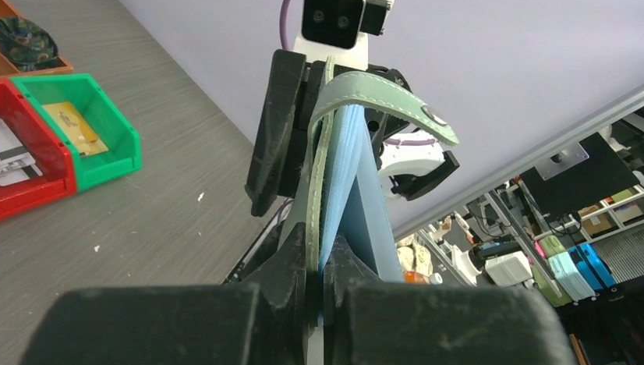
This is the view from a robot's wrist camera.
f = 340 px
Depth-wise, of pixel 400,170 and pixel 598,94, the nearer is pixel 400,170.
From where the picture was taken, pixel 412,183 is about 582mm away.
In this photo, of pixel 225,176 and pixel 502,345, the one closer to the camera is pixel 502,345.
Between pixel 616,228 and pixel 137,177, the lens is nearest to pixel 137,177.
In the real scene, pixel 616,228 and pixel 598,94 are separated by 4935mm, point to point.
Measured point to point, pixel 502,345 and pixel 137,177 are 702mm apart.
